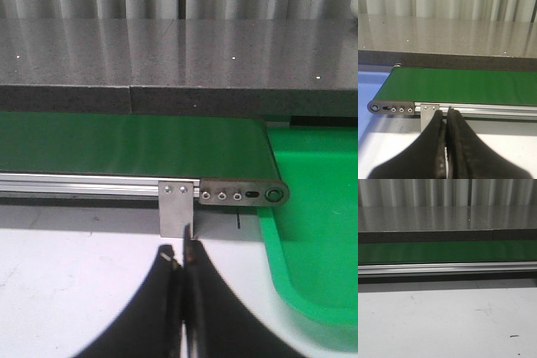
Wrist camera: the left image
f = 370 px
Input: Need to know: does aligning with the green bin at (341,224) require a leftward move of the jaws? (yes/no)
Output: no
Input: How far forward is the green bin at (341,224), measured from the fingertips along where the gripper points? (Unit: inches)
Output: 9.6 in ahead.
